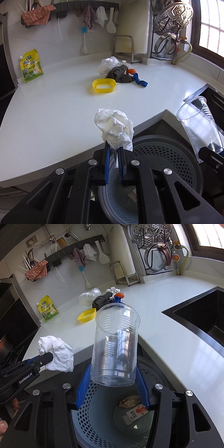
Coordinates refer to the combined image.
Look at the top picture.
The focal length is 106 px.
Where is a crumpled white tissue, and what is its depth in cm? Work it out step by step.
Location: (115, 129)
Edge pixels: (112, 149), (115, 109)
Span in pixels = √((115 - 112)² + (149 - 109)²) = 40 px
Real span ≈ 4.0 cm
Distance from the camera = focal length × real span / span in pixels = 106 × 4.0 / 40 = 10.6 cm
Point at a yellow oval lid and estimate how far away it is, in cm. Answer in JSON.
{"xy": [104, 85], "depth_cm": 34.1}
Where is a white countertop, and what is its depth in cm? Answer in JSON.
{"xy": [53, 112], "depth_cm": 24.5}
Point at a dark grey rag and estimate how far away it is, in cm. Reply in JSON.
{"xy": [119, 74], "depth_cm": 33.9}
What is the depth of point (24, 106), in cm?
26.7
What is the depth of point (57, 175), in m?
0.06
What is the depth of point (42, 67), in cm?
48.0
